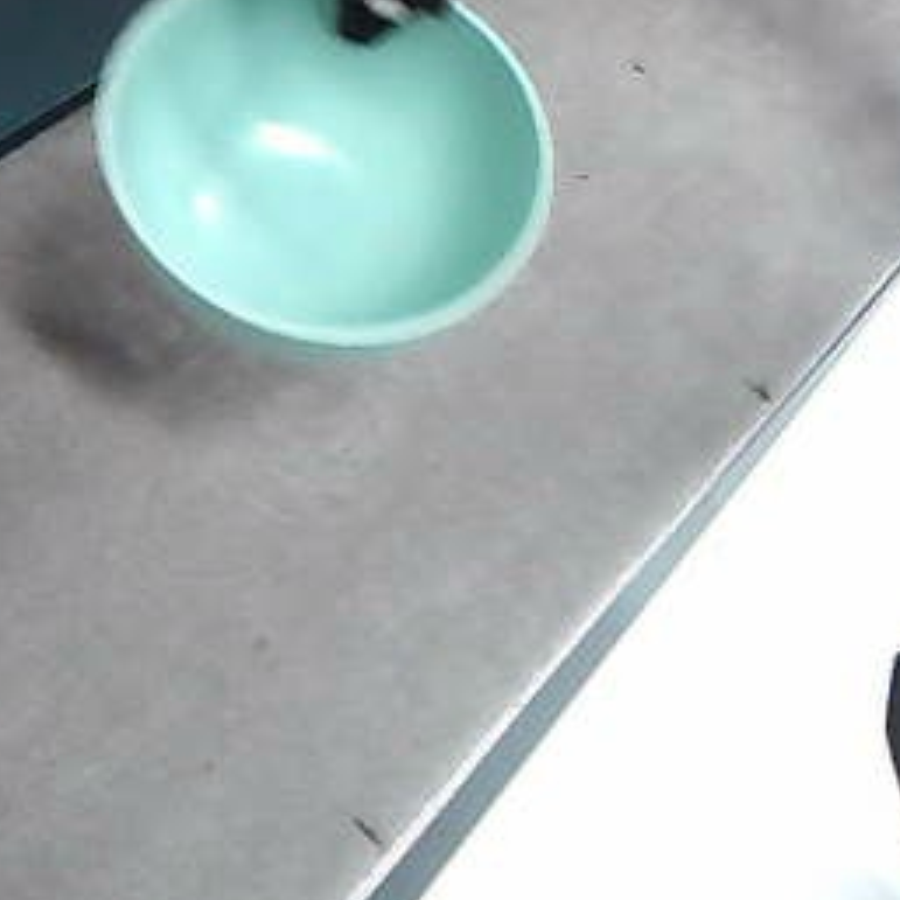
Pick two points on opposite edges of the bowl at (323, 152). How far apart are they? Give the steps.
Physical size ≈ 13.5 cm
Edge pixels: (98, 76), (541, 232)
Size in the image = √((541 - 98)² + (232 - 76)²) = 470 px
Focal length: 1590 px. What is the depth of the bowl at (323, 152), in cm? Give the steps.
Depth = focal length × physical size / size in the image = 1590 × 13.5 / 470 = 45.7 cm
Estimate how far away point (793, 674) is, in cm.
48.3
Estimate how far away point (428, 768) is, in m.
0.441
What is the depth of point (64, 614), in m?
0.447
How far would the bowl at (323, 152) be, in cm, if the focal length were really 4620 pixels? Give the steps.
Depth = focal length × physical size / size in the image = 4620 × 13.5 / 470 = 132.7 cm
